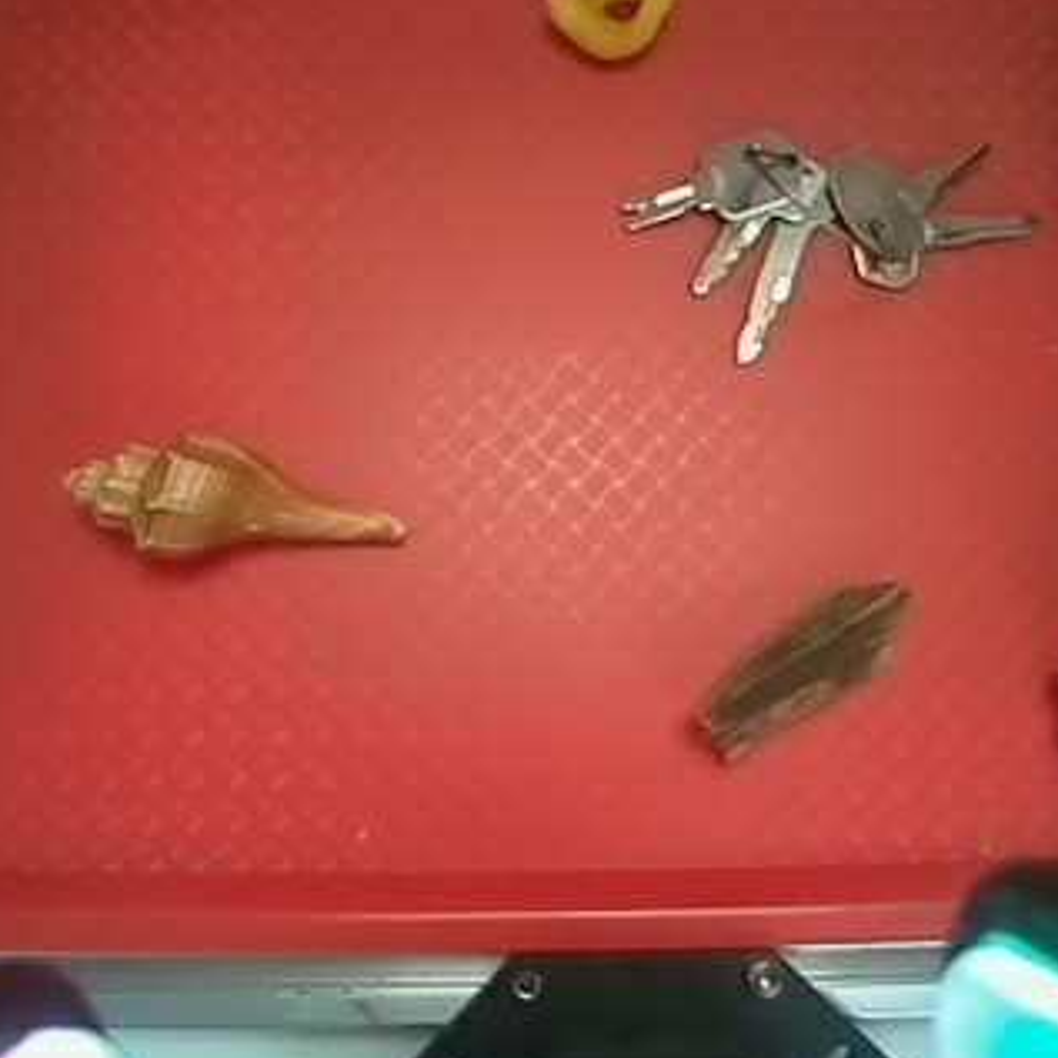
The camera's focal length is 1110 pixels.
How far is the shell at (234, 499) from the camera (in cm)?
27.5
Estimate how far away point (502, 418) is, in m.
0.298
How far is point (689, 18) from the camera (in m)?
0.309
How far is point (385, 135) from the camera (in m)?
0.304
